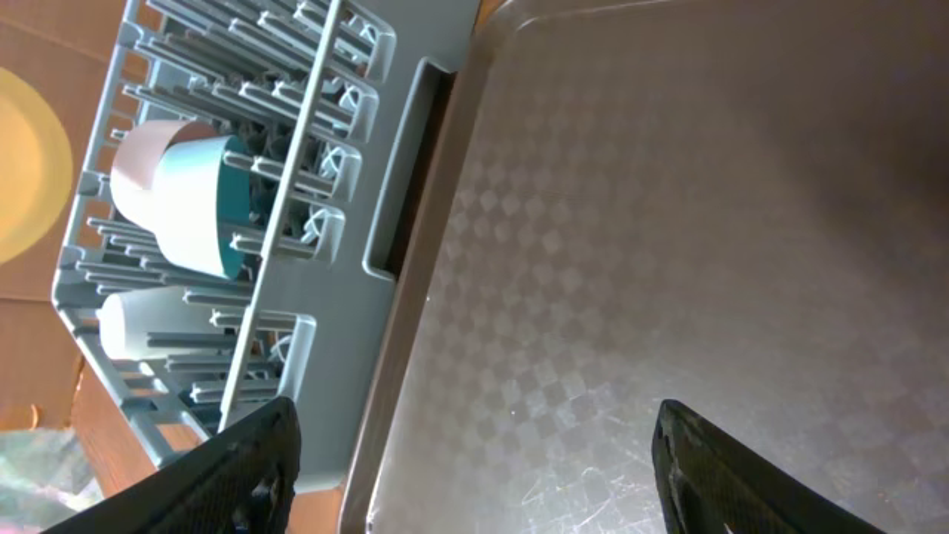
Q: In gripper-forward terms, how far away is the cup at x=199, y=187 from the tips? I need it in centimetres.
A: About 26.2 centimetres, forward only.
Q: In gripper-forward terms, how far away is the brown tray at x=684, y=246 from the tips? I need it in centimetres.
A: About 14.0 centimetres, forward only.
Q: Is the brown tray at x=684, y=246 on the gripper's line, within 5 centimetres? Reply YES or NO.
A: NO
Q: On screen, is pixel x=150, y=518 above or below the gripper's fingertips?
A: Pixel x=150, y=518 appears below the gripper's fingertips in the 2D image.
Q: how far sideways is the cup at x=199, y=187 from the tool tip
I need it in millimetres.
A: Approximately 196 millimetres to the left.
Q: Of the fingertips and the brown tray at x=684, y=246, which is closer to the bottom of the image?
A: The fingertips are closer to the bottom edge than the brown tray at x=684, y=246.
